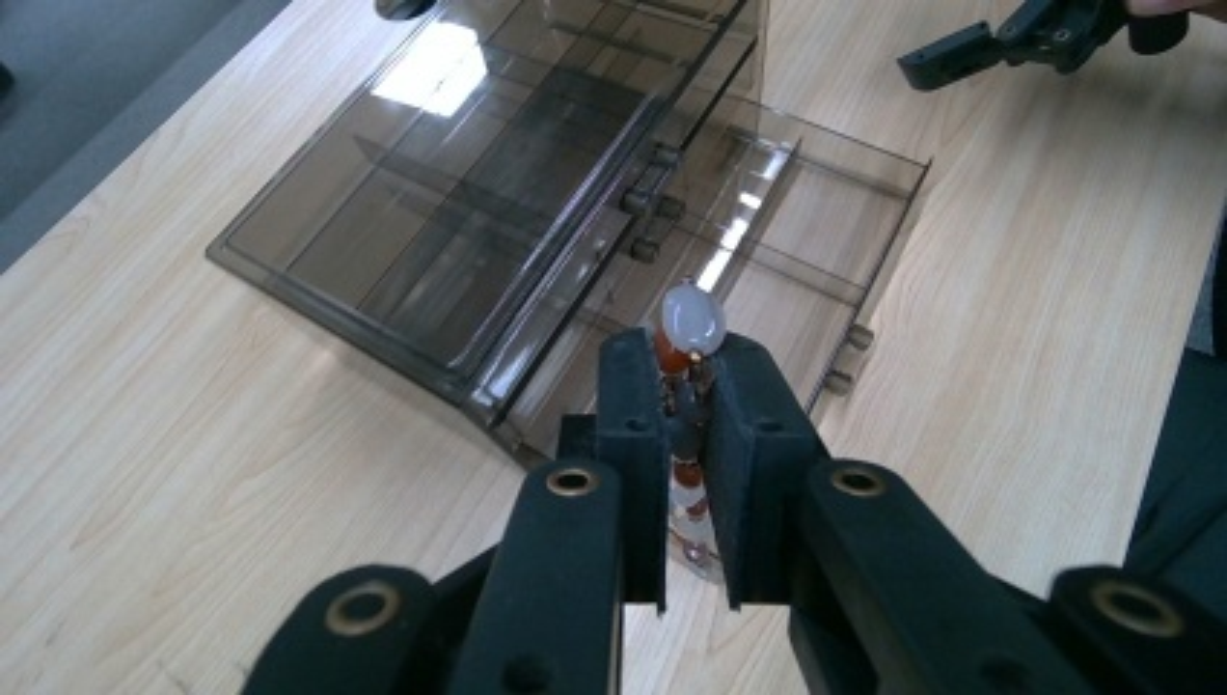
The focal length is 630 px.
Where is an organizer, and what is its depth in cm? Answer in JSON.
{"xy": [557, 166], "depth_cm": 26.6}
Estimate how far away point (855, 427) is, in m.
0.29
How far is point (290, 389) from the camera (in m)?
0.33
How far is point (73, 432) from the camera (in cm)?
33.4
